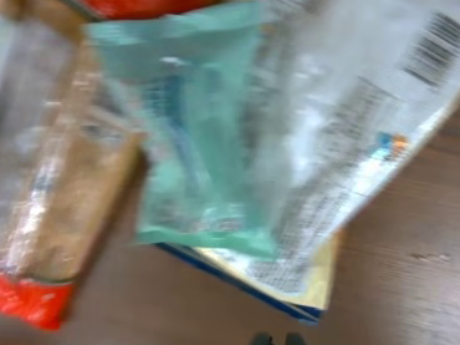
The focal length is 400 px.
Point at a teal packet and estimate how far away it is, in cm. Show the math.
Location: (192, 132)
Endpoints: (175, 15), (186, 245)
Size in the image = √((186 - 175)² + (245 - 15)²) = 230 px
Actual size ≈ 12.1 cm
Distance from the camera = focal length × actual size / size in the image = 400 × 12.1 / 230 = 21.0 cm
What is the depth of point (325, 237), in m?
0.233
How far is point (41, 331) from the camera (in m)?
0.345
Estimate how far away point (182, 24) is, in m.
0.182
